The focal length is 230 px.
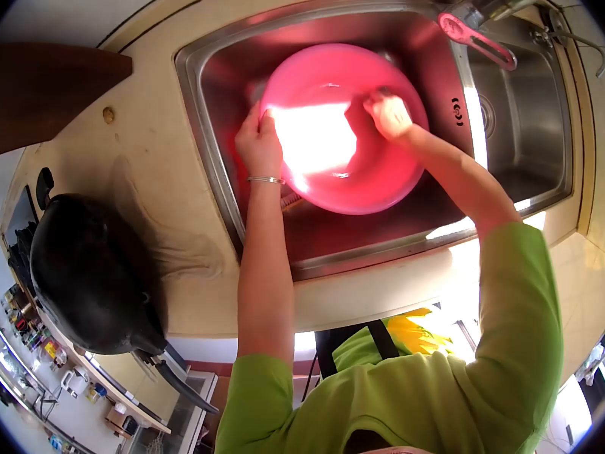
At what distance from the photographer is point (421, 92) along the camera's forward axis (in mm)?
331

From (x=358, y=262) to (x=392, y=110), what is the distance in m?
0.26

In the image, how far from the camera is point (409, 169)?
0.41m

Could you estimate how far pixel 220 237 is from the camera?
302mm

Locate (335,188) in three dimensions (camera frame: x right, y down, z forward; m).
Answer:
(0.054, -0.062, 0.378)

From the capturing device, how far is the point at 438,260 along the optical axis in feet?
0.98

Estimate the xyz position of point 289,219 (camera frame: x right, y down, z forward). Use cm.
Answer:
(-2.5, -1.6, 46.9)

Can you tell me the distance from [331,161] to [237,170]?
183 mm

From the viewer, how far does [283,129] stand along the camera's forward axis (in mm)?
401

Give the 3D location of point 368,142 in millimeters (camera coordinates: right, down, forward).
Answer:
(130, -164, 422)

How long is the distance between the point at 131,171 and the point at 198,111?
134 mm

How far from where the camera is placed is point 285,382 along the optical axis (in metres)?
0.23

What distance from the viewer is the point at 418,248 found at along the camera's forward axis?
1.056 ft

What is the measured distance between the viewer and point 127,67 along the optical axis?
0.651 feet

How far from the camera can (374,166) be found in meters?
0.41

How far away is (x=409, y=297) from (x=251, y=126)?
0.34m

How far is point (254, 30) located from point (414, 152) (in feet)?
0.98
